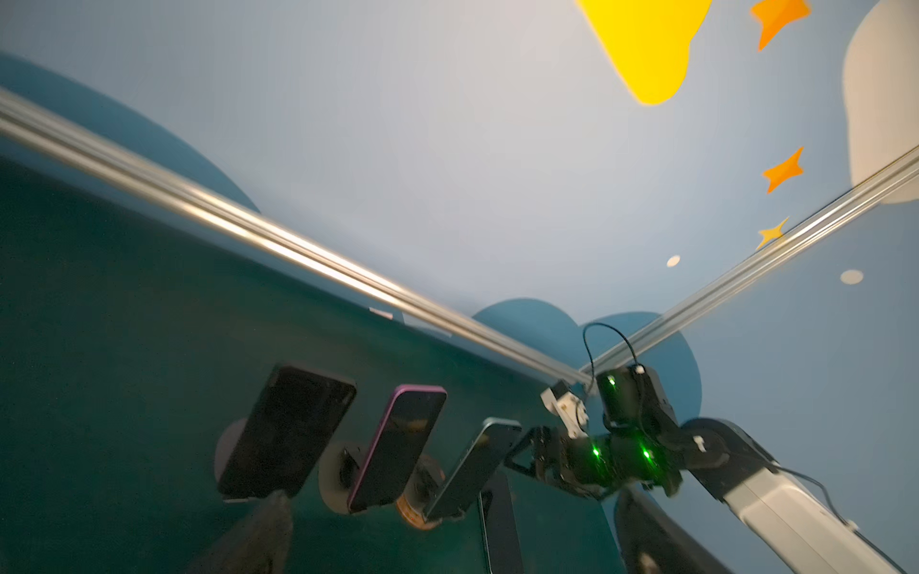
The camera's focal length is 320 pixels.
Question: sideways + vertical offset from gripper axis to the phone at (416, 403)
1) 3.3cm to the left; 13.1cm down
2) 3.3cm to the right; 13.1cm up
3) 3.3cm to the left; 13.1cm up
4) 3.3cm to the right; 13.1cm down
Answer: 1

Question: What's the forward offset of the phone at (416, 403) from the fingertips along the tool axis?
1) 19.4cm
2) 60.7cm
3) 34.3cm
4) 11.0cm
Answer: 1

